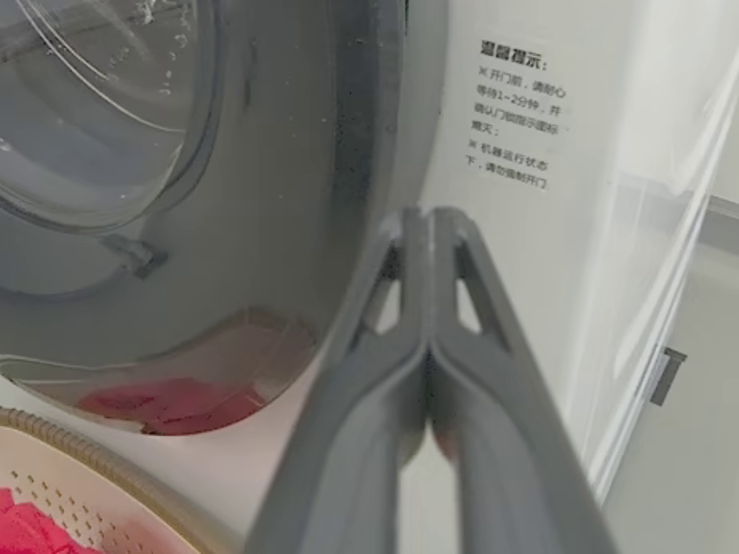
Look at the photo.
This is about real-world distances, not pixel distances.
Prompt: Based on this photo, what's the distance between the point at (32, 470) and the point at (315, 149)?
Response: The distance from the point at (32, 470) to the point at (315, 149) is 357mm.

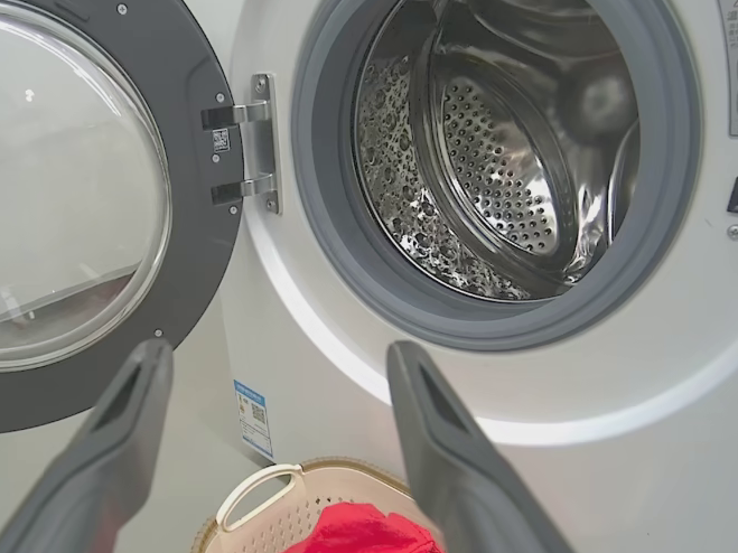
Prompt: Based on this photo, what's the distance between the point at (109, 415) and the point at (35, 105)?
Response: The distance from the point at (109, 415) to the point at (35, 105) is 390mm.

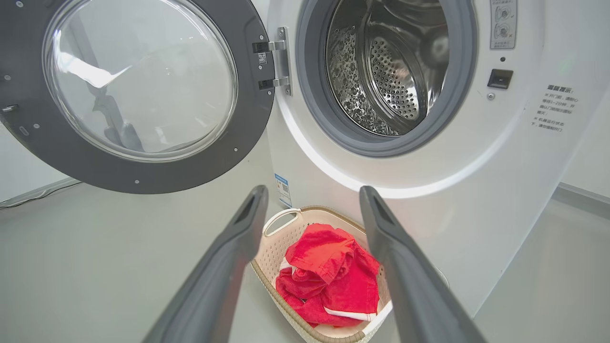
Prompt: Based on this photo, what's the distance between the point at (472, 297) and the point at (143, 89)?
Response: The distance from the point at (472, 297) to the point at (143, 89) is 658mm.

